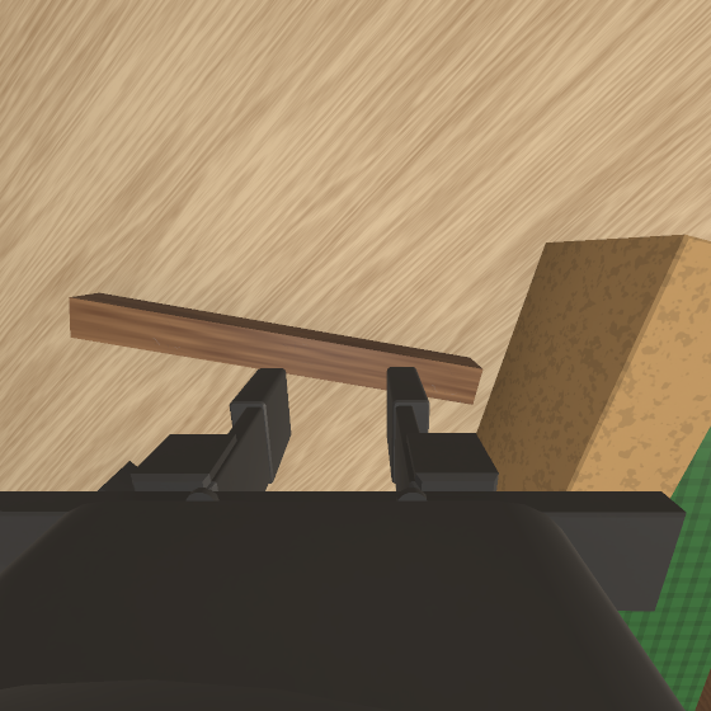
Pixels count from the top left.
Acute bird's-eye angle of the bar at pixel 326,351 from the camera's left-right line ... 10°
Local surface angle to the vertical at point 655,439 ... 90°
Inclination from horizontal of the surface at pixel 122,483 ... 90°
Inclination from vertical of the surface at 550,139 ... 90°
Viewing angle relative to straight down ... 16°
